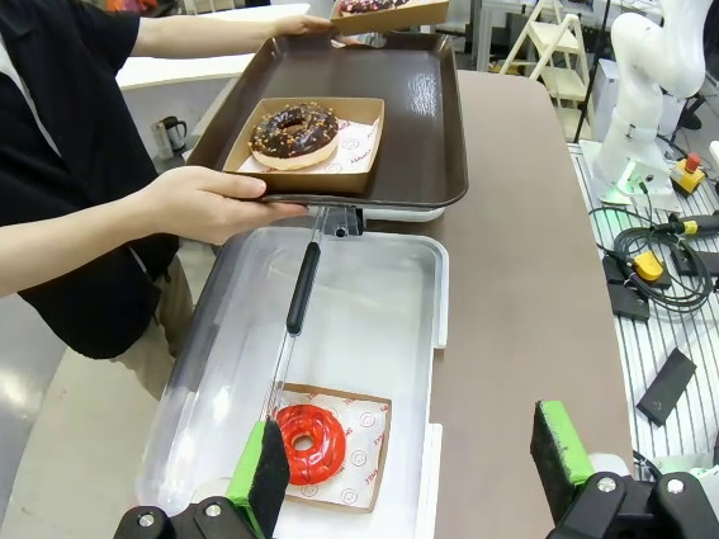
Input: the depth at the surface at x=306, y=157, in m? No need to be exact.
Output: approx. 0.43m
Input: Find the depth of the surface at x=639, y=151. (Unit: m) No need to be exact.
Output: approx. 0.86m
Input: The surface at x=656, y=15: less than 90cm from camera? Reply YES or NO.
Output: NO
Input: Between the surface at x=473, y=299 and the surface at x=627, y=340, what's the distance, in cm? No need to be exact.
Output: approx. 35cm
